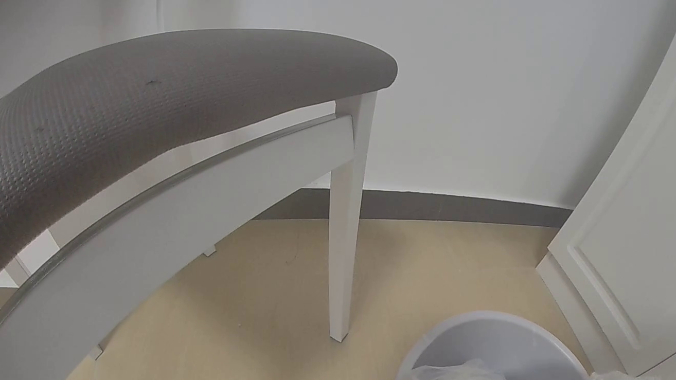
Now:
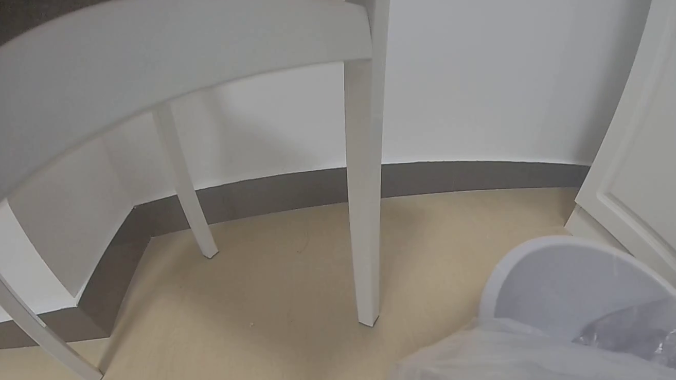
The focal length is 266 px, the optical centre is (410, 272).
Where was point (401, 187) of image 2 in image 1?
[388, 211]
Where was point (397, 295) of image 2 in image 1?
[367, 317]
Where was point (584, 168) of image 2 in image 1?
[566, 213]
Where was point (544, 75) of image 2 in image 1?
[540, 125]
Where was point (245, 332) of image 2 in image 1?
[232, 332]
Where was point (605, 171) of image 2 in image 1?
[578, 229]
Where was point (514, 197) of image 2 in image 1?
[494, 232]
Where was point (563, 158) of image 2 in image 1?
[547, 201]
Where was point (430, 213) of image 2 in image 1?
[411, 240]
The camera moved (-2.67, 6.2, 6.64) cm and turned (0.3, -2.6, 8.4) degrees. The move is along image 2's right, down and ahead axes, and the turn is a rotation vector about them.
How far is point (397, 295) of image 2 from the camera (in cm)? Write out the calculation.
Same point in image 1: (367, 317)
Lens distortion: small
Without the rotation = (367, 317) rotated by (-0.3, 2.6, -8.4) degrees = (386, 323)
Shift in y = 323 - 295 = 28 px
Pixels from centre = 323 - 272 = 51 px
Depth = (focal length · move down - pixels from centre · move ahead) / shift = (266 · 6.2 - 51 · 6.64) / 28 = (1649.2 - 338.64) / 28 = 1310.56 / 28 = 46.8 cm
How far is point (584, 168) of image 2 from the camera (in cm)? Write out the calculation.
Same point in image 1: (566, 213)
Lens distortion: too large to triangulate
Depth ≈ 81.4 cm
